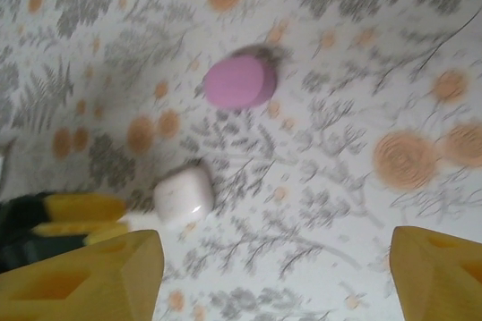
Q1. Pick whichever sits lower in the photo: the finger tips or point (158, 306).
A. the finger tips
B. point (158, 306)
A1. B

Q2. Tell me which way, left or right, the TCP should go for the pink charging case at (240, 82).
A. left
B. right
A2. A

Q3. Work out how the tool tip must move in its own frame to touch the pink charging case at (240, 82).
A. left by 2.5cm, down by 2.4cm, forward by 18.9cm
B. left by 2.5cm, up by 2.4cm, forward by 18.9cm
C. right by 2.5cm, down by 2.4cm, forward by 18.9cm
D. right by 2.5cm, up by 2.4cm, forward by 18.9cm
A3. A

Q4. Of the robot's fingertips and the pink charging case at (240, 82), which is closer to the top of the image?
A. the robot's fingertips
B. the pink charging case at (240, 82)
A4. B

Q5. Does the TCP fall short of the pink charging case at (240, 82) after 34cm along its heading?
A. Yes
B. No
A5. B

